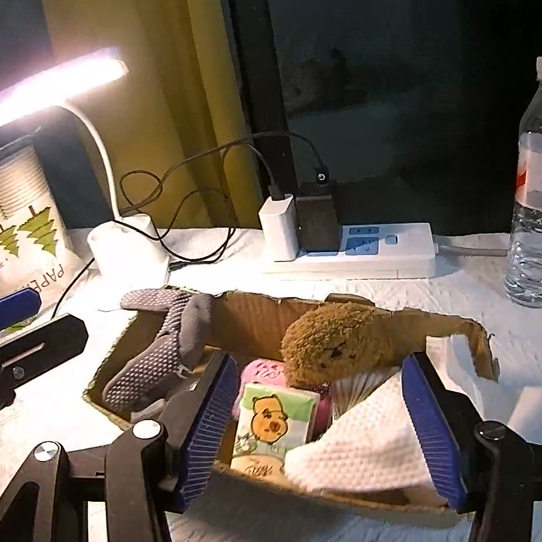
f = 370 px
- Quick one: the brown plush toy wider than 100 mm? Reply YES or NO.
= NO
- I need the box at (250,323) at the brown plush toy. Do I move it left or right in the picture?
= right
